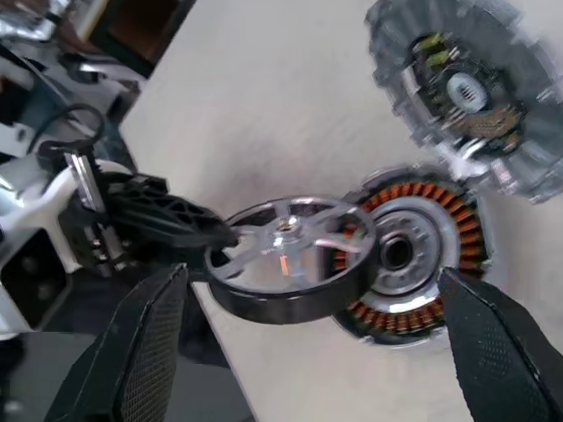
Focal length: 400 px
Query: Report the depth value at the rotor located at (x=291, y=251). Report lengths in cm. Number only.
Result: 17
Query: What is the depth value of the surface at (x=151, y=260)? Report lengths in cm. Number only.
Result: 20
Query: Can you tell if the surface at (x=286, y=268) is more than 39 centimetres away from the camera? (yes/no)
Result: No.
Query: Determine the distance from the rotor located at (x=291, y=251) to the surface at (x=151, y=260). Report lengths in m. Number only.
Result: 0.08
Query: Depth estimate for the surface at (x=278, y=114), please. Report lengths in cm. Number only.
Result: 33
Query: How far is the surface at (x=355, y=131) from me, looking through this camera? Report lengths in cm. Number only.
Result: 27
